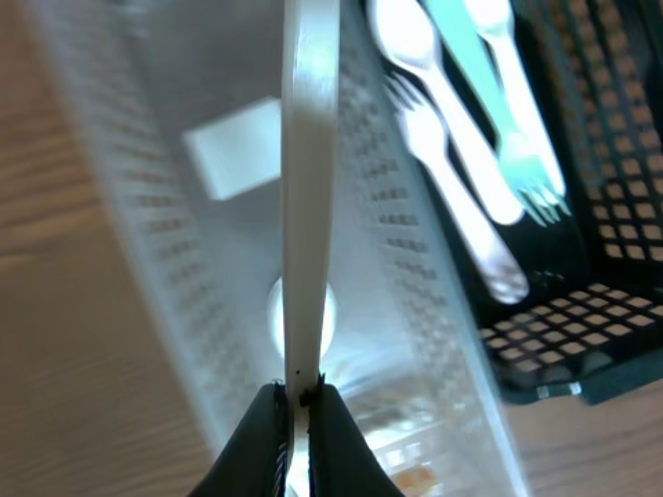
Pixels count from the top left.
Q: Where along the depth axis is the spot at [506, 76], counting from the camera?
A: 271 mm.
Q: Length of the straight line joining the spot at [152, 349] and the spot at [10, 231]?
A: 116 mm.
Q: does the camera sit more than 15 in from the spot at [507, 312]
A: Nope.
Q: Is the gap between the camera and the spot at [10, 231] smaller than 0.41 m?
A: Yep.
